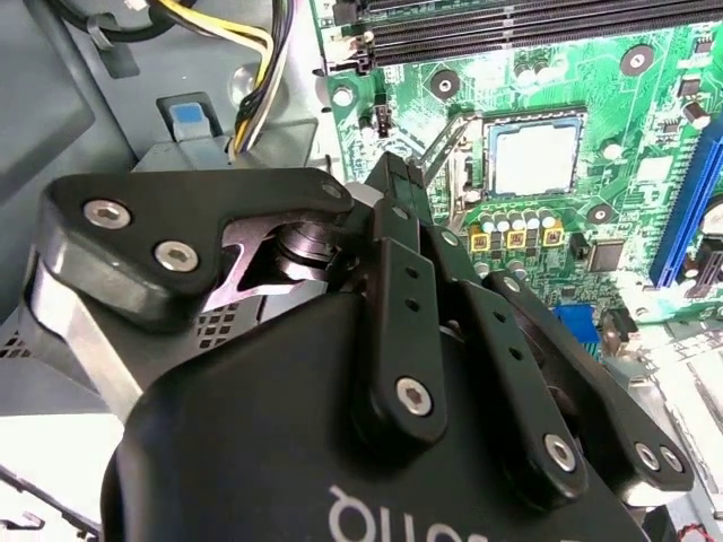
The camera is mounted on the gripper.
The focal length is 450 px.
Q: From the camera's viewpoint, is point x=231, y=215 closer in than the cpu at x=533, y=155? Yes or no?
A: Yes.
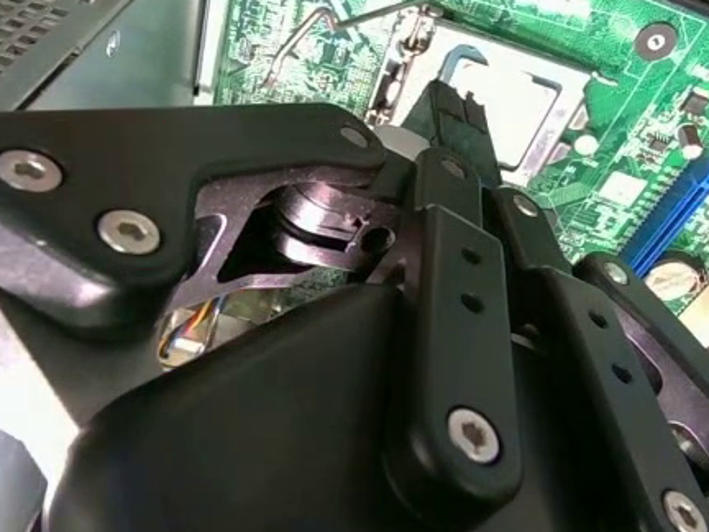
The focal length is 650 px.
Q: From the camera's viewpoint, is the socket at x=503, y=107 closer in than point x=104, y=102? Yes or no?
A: No.
